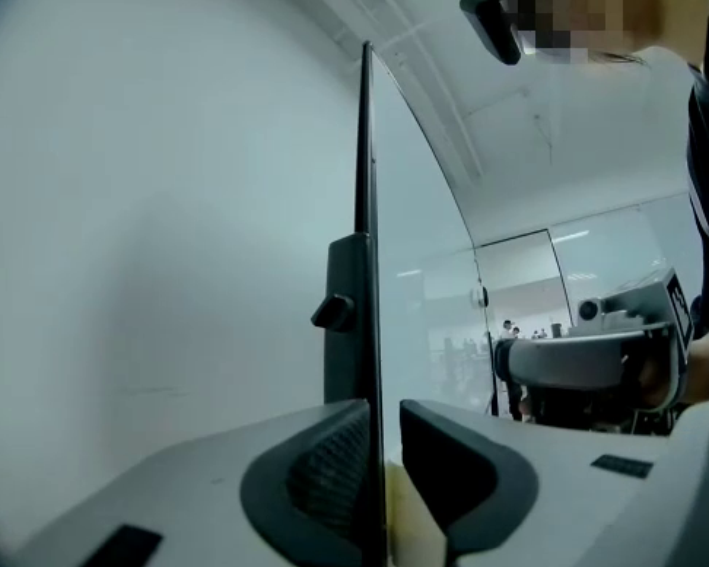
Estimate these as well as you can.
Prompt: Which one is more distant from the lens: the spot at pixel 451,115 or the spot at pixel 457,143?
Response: The spot at pixel 457,143

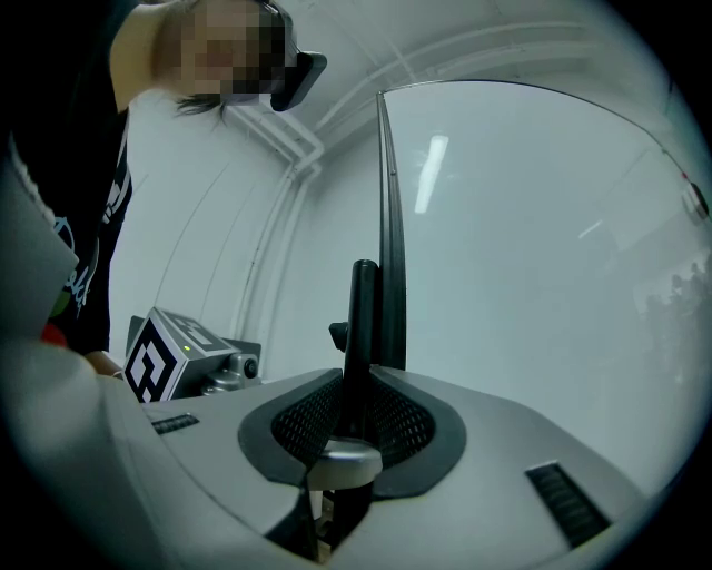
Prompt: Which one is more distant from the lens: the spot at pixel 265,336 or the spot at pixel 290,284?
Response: The spot at pixel 290,284

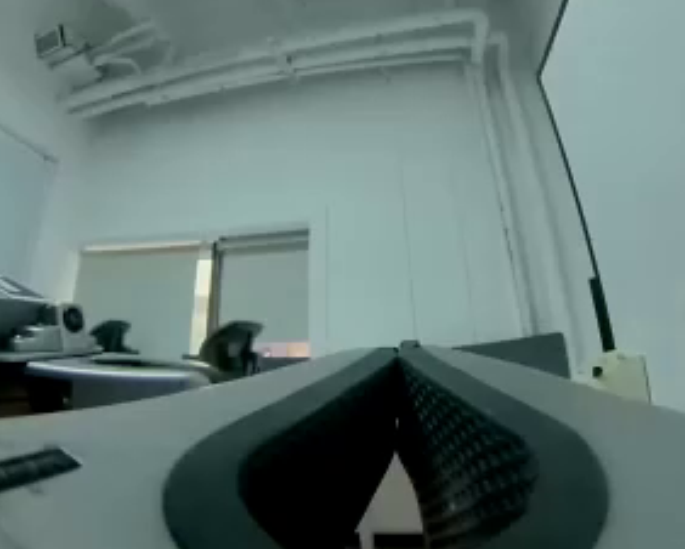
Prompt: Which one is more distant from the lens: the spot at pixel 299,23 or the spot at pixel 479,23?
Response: The spot at pixel 299,23

